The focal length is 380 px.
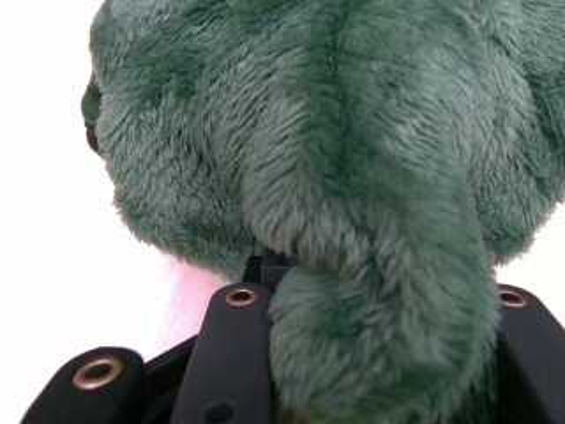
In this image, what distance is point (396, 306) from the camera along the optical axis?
0.200ft

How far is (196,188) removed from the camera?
0.309ft

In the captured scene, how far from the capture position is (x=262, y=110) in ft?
0.259

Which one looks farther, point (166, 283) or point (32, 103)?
point (32, 103)

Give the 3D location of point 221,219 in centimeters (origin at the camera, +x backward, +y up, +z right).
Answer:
(-9.7, -0.2, -1.5)

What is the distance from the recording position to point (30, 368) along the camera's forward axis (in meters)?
0.163

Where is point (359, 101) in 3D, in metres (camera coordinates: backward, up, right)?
(-0.071, 0.021, 0.015)

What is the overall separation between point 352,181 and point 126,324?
5.46 inches

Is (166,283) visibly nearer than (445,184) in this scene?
No

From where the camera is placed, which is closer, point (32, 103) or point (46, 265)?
point (46, 265)

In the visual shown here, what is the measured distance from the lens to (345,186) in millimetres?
69

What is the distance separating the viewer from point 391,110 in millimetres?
70

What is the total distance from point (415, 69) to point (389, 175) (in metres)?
0.022

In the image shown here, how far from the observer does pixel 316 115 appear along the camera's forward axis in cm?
7.3

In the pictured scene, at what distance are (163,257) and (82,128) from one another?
0.275ft

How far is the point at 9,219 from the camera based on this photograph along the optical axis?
0.610ft

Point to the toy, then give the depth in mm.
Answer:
(359, 159), 69 mm

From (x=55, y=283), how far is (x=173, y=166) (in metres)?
0.117
